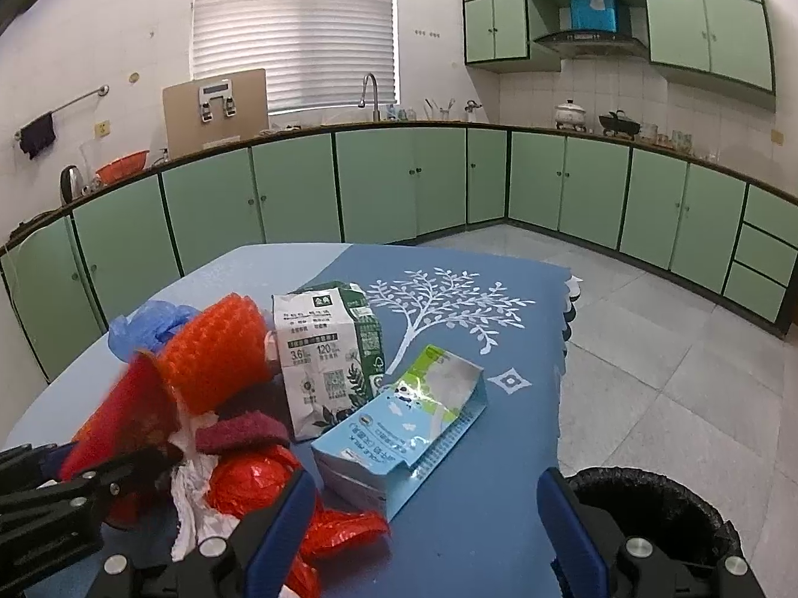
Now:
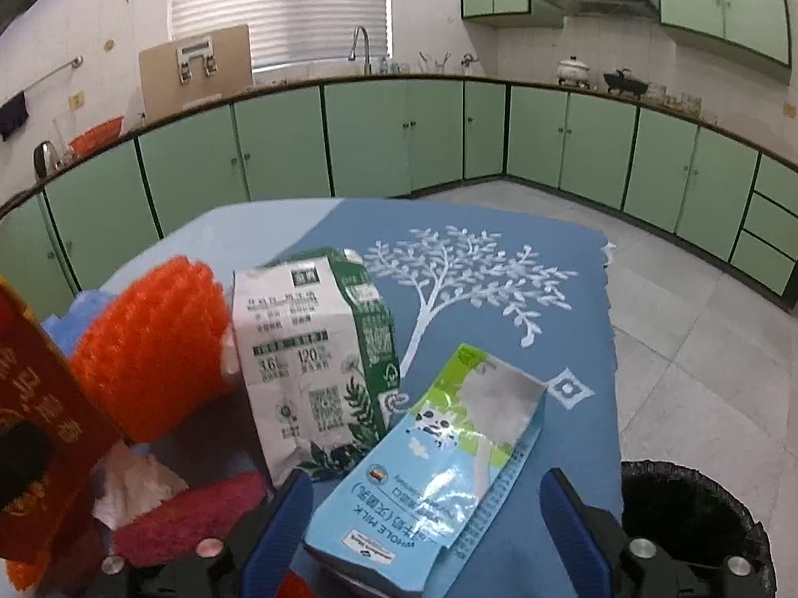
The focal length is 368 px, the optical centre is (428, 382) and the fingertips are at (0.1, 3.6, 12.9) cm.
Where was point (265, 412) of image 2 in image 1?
[294, 385]
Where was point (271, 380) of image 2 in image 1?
[299, 364]
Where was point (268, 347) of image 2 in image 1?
[297, 342]
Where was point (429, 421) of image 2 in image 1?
[404, 393]
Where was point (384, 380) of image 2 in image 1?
[373, 367]
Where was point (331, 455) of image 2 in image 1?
[336, 415]
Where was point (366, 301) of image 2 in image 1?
[363, 316]
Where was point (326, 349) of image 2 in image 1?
[336, 345]
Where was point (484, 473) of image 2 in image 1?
[438, 426]
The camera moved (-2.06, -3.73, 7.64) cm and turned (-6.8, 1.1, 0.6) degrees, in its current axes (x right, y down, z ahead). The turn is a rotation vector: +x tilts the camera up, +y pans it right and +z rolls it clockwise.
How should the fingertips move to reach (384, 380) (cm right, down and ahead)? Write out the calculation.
Match in image 1: (373, 367)
Lens distortion: small
With the camera's turn undone = (373, 367) rotated by (6.8, -1.1, -0.6) degrees = (365, 323)
Shift in y = 323 - 380 = -57 px
Pixels from centre = 323 - 382 = -59 px
Depth = (focal length · move down - pixels from centre · move ahead) / shift = (368 · (-3.73) - (-59) · 7.64) / (-57) = (-1372.64 - (-450.76)) / (-57) = -921.88 / (-57) = 16.2 cm
Right of the camera = (x - centre x) · depth / focal length = (384 - 428) · 16.2 / 368 = -1.9 cm
Down from the camera = (y - centre y) · depth / focal length = (380 - 382) · 16.2 / 368 = -0.1 cm
Offset = (right, down, depth) - fingertips = (-1.9, -0.1, 16.2) - (0.1, 3.6, 12.9) = (-2.0, -3.7, 3.3) cm
Is that point where the fingertips would close? no
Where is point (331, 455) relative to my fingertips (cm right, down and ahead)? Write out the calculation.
Match in image 1: (336, 415)
Lens distortion: small
With the camera's turn undone = (336, 415) rotated by (6.8, -1.1, -0.6) degrees = (329, 372)
Shift in y = 372 - 455 = -83 px
Pixels from centre = 372 - 382 = -10 px
Depth = (focal length · move down - pixels from centre · move ahead) / shift = (368 · (-3.73) - (-10) · 7.64) / (-83) = (-1372.64 - (-76.4)) / (-83) = -1296.24 / (-83) = 15.6 cm
Right of the camera ≈ -4.2 cm
Down from the camera ≈ 3.2 cm
Offset = (right, down, depth) - fingertips = (-4.2, 3.2, 15.6) - (0.1, 3.6, 12.9) = (-4.3, -0.4, 2.7) cm
Is that point where the fingertips would close? no
